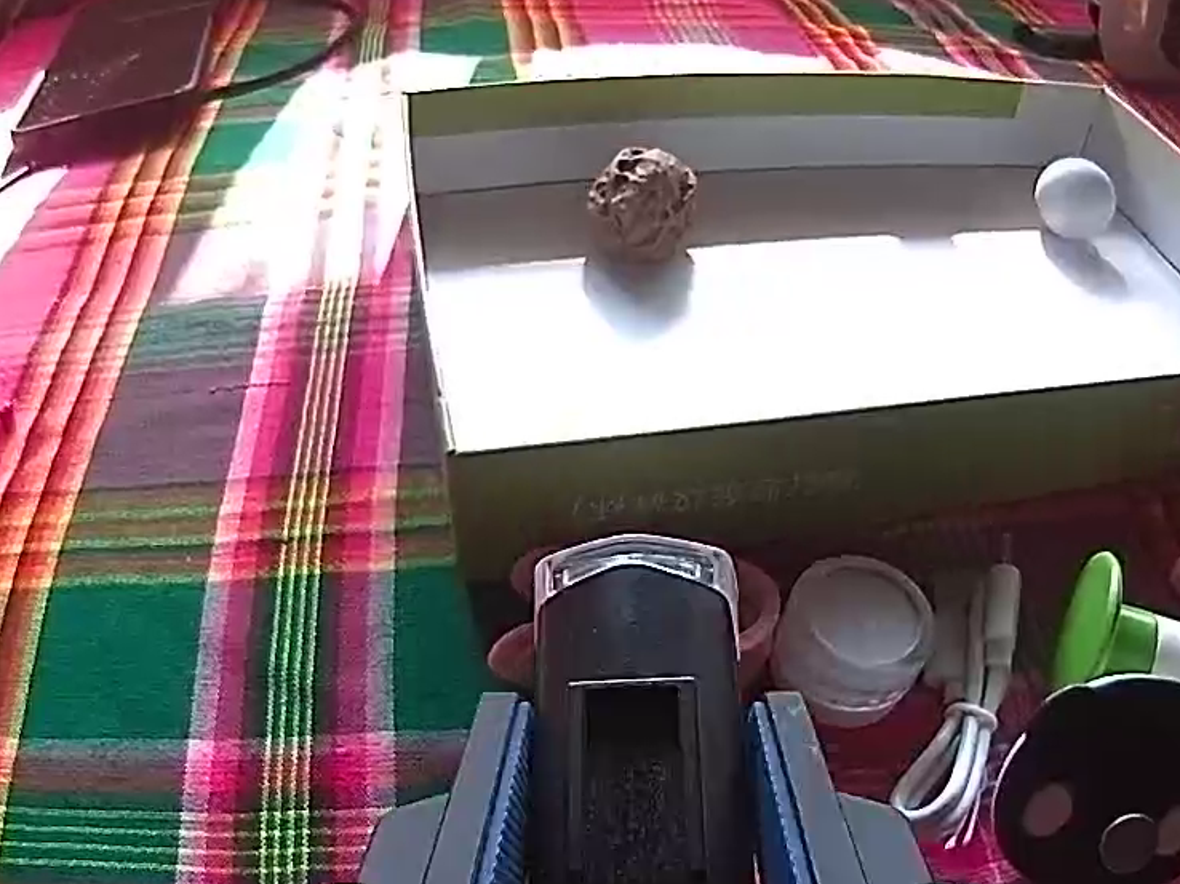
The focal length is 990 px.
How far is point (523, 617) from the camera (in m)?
0.186
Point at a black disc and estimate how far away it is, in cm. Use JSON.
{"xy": [1118, 803], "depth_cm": 14.5}
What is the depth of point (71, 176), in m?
0.287
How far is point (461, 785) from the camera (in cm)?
9.8
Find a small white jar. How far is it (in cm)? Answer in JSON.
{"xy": [854, 635], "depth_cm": 16.5}
